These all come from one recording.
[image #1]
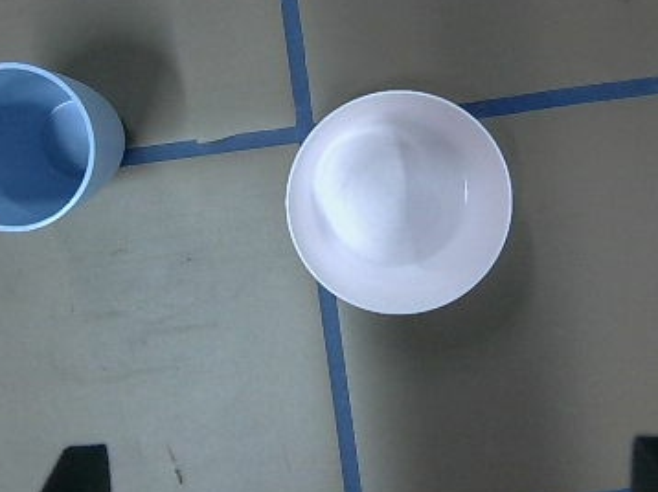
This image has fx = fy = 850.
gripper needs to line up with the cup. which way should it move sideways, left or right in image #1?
left
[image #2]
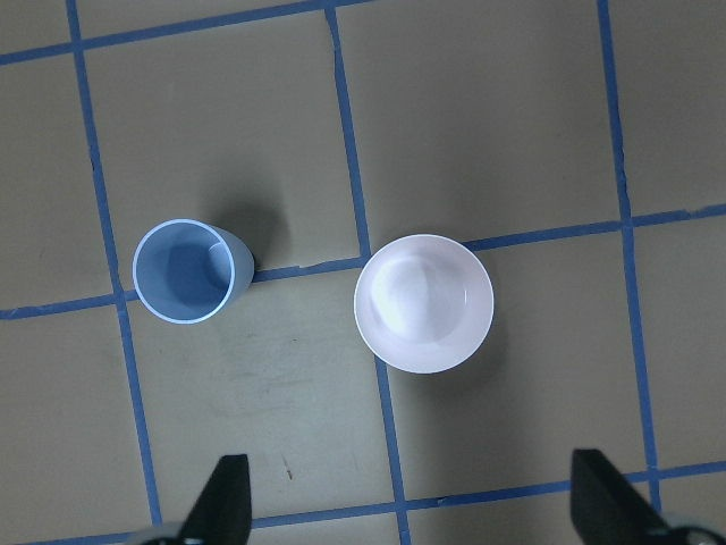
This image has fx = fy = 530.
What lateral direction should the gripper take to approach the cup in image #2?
left
